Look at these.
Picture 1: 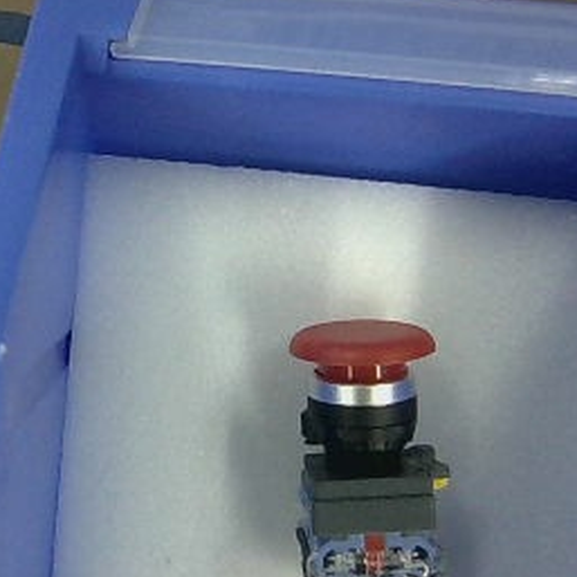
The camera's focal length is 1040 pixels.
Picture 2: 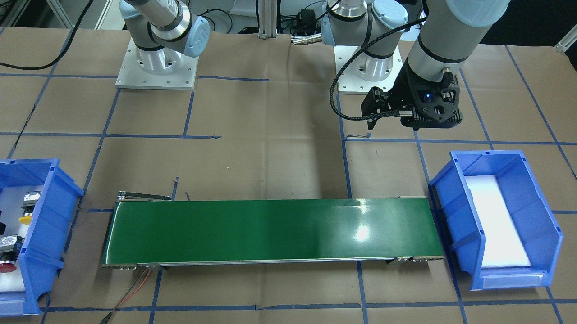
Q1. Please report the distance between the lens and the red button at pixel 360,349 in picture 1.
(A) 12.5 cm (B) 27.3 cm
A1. (B) 27.3 cm

